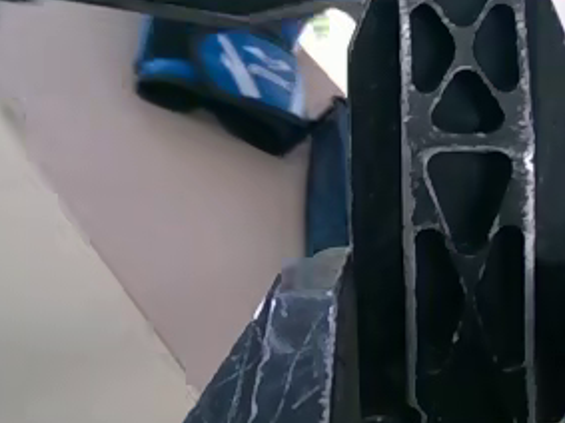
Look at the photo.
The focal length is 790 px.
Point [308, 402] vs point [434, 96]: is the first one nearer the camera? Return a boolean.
True

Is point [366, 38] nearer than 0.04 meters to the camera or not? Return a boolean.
False

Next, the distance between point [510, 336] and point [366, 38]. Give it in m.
Between point [510, 336] and point [366, 38], the distance is 0.039 meters.

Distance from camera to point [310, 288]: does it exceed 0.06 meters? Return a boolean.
True

